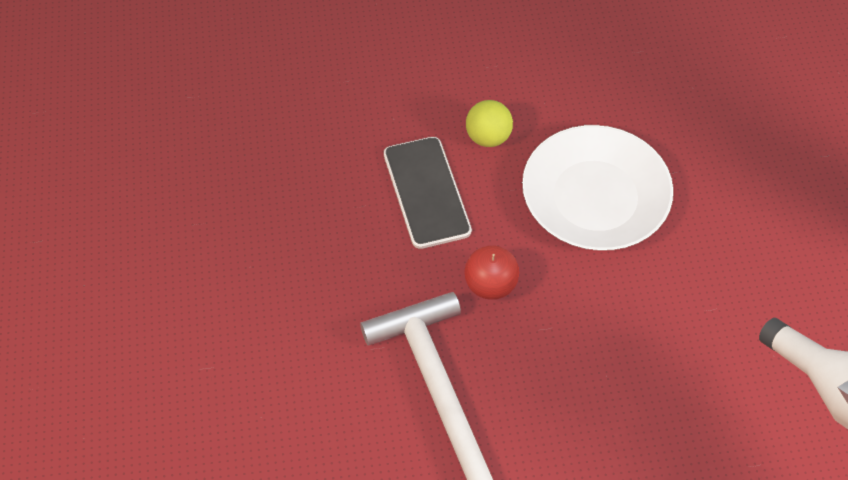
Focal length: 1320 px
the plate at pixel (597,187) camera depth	1.58 m
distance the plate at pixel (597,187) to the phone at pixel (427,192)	0.20 m
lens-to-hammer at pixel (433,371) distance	1.43 m
